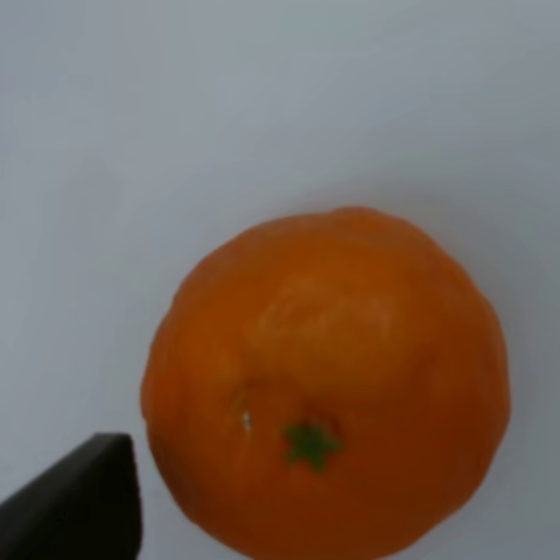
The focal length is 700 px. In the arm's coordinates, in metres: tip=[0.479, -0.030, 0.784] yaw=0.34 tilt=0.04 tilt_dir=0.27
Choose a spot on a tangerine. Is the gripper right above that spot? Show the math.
Tangerine: at (326, 390)
Going straight down, the gripper lands at: (392, 466)
Gap right in the picture ≈ -0.010 m
Gap up in the picture ≈ 0.019 m
Picture right, in the arm's axes = (cos(yaw), sin(yaw)) = (cos(0.34), sin(0.34)) = (0.943, 0.333)
Picture up, in the arm's axes = (-sin(yaw), cos(yaw)) = (-0.333, 0.943)
Move = gap right × picture right + gap up × picture up = -0.010 × (0.943, 0.333) + 0.019 × (-0.333, 0.943) = (-0.016, 0.015) m
New position = tip + move = (0.479, -0.030) + (-0.016, 0.015) = (0.463, -0.015) m
Length of the move = √((-0.016)² + 0.015²) = 0.022 m
Lined up (within 0.02 m)? 0.022 ≥ 0.02, so no
